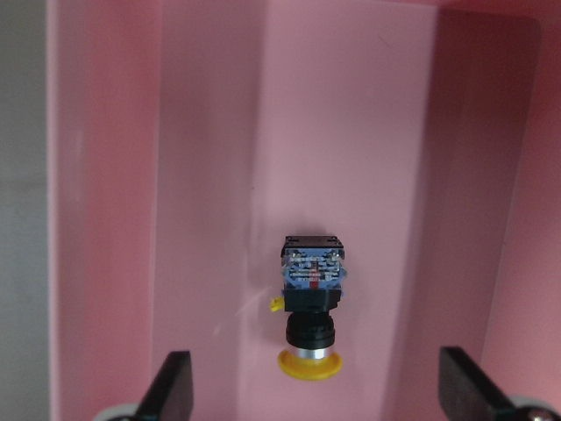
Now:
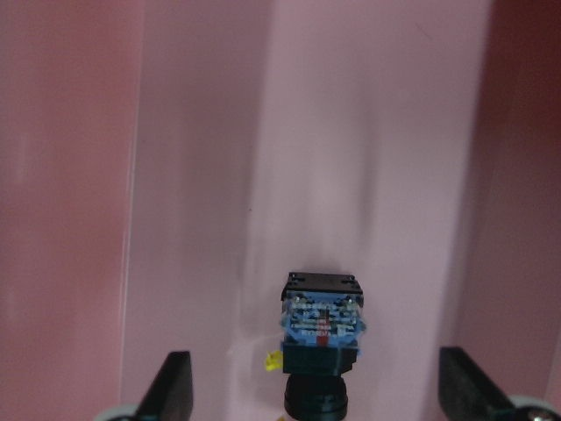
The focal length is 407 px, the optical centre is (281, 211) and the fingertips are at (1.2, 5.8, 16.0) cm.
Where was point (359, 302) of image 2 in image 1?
[341, 254]
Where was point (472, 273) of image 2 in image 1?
[430, 230]
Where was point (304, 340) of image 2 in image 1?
[300, 285]
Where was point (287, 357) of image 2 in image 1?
[287, 299]
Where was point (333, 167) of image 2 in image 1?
[318, 152]
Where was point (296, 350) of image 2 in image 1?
[294, 293]
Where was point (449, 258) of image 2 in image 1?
[411, 219]
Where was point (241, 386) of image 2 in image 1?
[250, 330]
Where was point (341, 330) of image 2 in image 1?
[328, 276]
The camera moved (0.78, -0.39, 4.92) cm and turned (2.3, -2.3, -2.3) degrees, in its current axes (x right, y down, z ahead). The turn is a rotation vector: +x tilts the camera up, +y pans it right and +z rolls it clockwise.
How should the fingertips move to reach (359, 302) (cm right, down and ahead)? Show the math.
Same point in image 1: (341, 254)
Lens distortion: small
With the camera's turn undone = (341, 254) rotated by (-2.3, 2.3, 2.3) degrees = (356, 274)
Shift in y = 274 - 302 = -28 px
Pixels from centre = 274 - 211 = 63 px
Depth = (focal length * move down - pixels from centre * move ahead) / shift = (407 * (-0.39) - 63 * 4.92) / (-28) = (-158.73 - 309.96) / (-28) = -468.69 / (-28) = 16.7 cm
Right of the camera = (x - centre x) * depth / focal length = (359 - 281) * 16.7 / 407 = 3.2 cm
Down from the camera = (y - centre y) * depth / focal length = (302 - 211) * 16.7 / 407 = 3.7 cm
Offset = (right, down, depth) - fingertips = (3.2, 3.7, 16.7) - (1.2, 5.8, 16.0) = (2.0, -2.1, 0.7) cm
Would closing now pinch that exact spot? no
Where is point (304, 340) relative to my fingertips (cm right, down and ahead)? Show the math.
Same point in image 1: (300, 285)
Lens distortion: small
With the camera's turn undone = (300, 285) rotated by (-2.3, 2.3, 2.3) degrees = (313, 303)
Shift in y = 303 - 340 = -37 px
Pixels from centre = 303 - 211 = 92 px
Depth = (focal length * move down - pixels from centre * move ahead) / shift = (407 * (-0.39) - 92 * 4.92) / (-37) = (-158.73 - 452.64) / (-37) = -611.37 / (-37) = 16.5 cm
Right of the camera = (x - centre x) * depth / focal length = (304 - 281) * 16.5 / 407 = 0.9 cm
Down from the camera = (y - centre y) * depth / focal length = (340 - 211) * 16.5 / 407 = 5.2 cm
Offset = (right, down, depth) - fingertips = (0.9, 5.2, 16.5) - (1.2, 5.8, 16.0) = (-0.3, -0.6, 0.5) cm
Would closing now pinch that exact spot? maybe
